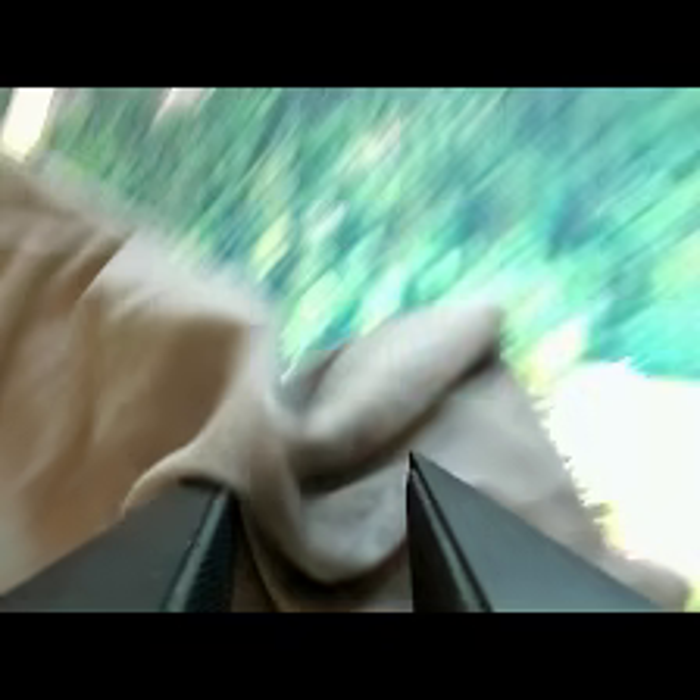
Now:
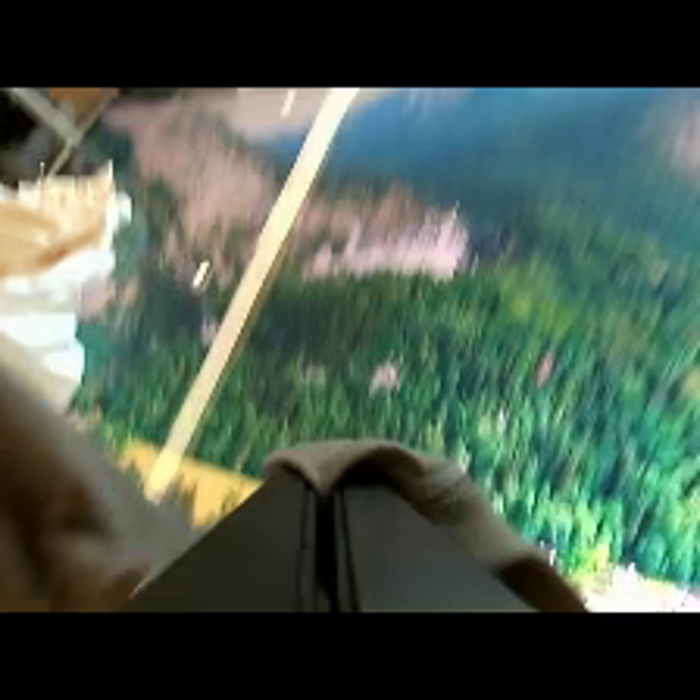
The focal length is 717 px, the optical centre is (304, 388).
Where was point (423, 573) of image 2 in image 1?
on the gripper
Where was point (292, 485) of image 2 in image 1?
on the gripper
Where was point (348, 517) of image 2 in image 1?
on the gripper
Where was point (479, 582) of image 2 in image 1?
on the gripper
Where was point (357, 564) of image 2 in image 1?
on the gripper
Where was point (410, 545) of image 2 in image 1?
on the gripper
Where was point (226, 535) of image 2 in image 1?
on the gripper
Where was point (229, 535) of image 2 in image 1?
on the gripper
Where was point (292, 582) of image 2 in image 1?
on the gripper
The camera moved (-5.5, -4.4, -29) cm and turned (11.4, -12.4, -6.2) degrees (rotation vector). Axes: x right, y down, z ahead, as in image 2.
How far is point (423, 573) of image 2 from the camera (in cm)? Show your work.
In image 1: it moves with the camera, so can't triangulate
Depth ≈ 10.7 cm
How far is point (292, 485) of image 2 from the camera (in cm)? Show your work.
In image 1: it moves with the camera, so can't triangulate
Depth ≈ 14.1 cm
